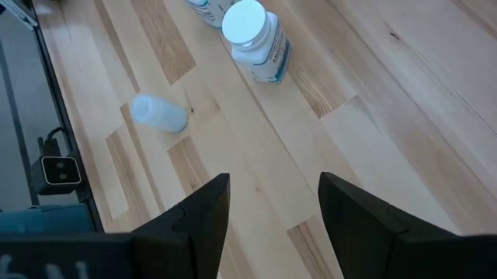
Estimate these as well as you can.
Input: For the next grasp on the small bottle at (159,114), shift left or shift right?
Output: Left, as far as I can tell.
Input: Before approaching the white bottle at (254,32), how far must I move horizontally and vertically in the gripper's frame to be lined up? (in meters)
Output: It's 0.010 m left and 0.067 m up.
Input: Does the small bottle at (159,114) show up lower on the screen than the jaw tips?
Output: No.
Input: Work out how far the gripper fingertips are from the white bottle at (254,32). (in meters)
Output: That's about 0.144 m.
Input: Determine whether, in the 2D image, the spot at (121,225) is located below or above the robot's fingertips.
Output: The spot at (121,225) appears below the robot's fingertips in the 2D image.
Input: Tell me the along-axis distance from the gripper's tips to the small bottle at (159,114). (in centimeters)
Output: 17.0 cm forward.
